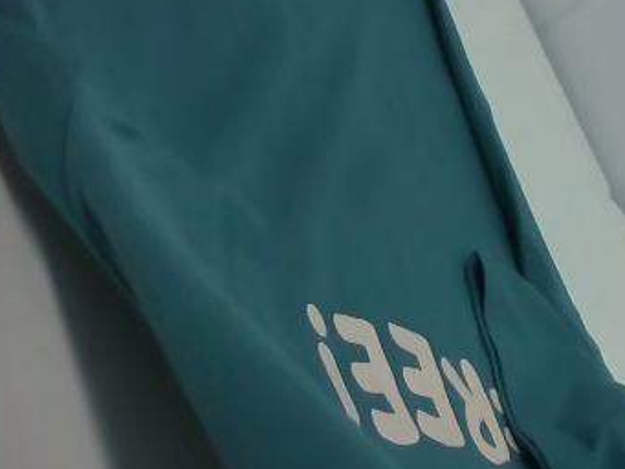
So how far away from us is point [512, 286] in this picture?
I'd say 59.7 centimetres.

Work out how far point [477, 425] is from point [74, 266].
~22.3 centimetres

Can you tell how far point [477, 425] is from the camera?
About 47.5 centimetres.

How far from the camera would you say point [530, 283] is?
Somewhere near 63.1 centimetres.

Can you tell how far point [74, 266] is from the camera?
Estimated at 31.5 centimetres.

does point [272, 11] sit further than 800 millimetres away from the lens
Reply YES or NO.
NO

